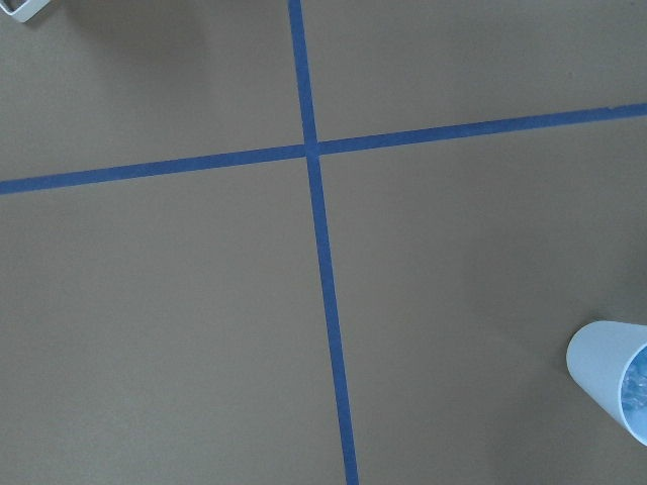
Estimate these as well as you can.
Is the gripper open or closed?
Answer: It can't be told, because the gripper isn't clearly visible in the photo.
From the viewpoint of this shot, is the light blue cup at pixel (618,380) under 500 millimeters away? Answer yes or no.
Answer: Yes.
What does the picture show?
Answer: A grey surface crossed by blue lines, with a pale cup-like container holding something bluish at the lower right edge.
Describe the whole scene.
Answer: A plain grey surface fills most of the view, divided by two blue lines that cross above the middle. A pale cup-like container with bluish contents is partly cut off at the lower right. Part of a white object shows in the top left corner.
